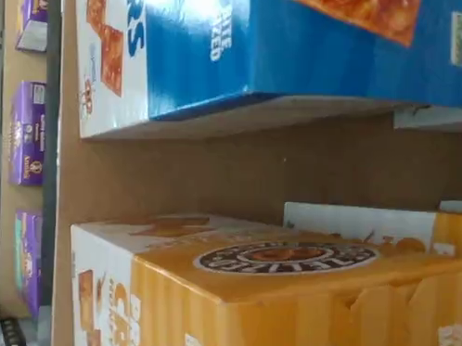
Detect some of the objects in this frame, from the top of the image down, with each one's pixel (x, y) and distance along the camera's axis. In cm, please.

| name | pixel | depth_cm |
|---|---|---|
| purple box | [28, 128] | 74.3 |
| purple box | [28, 224] | 77.9 |

